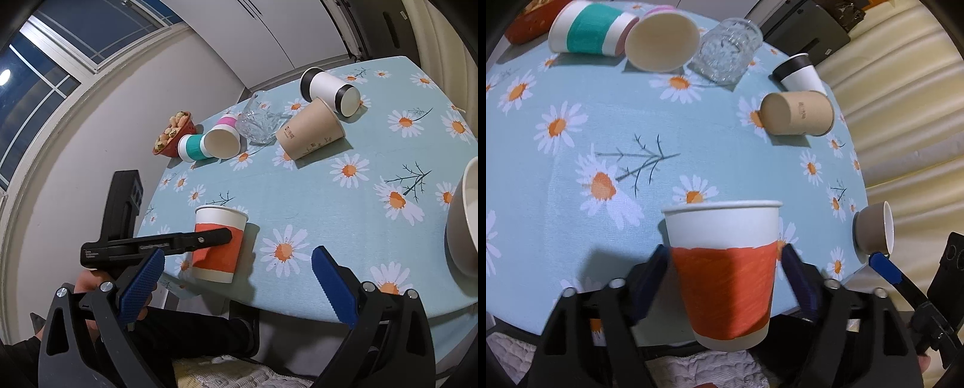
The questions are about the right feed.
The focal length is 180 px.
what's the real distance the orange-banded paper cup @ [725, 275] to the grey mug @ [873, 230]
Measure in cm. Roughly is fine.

Around 29 centimeters.

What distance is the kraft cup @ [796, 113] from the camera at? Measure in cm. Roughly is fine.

Around 17 centimeters.

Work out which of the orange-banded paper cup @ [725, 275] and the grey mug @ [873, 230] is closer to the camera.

The orange-banded paper cup.

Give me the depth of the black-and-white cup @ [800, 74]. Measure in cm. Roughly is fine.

Around 22 centimeters.

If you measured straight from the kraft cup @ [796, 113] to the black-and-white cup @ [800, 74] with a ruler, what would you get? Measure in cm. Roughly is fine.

Around 12 centimeters.

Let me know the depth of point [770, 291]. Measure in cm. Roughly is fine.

Around 10 centimeters.

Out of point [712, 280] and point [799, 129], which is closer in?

Point [712, 280].

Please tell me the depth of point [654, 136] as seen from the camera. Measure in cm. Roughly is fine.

Around 14 centimeters.

